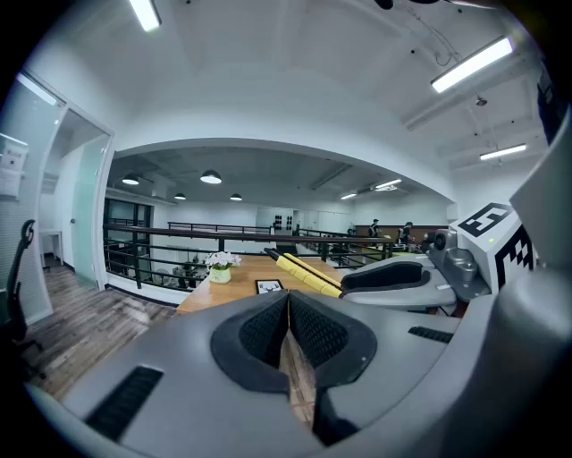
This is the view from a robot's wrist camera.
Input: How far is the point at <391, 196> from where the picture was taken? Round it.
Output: 5.3 m
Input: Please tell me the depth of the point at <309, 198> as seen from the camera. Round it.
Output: 6.7 m
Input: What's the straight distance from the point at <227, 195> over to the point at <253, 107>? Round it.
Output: 5.4 m
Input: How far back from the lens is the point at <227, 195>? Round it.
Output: 6.3 m
